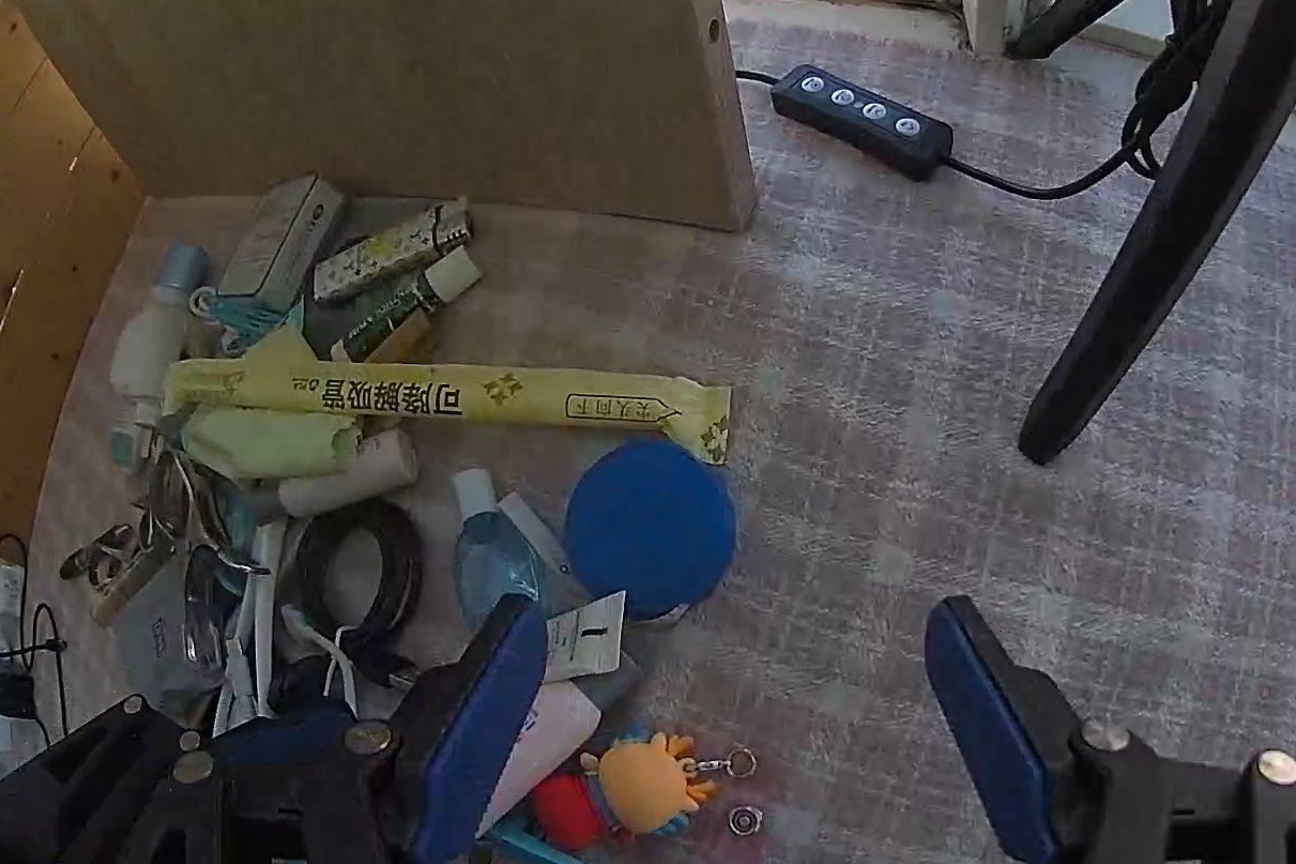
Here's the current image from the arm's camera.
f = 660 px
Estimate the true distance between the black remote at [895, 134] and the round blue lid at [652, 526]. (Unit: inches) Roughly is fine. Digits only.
6
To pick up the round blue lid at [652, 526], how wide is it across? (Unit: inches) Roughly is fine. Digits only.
2
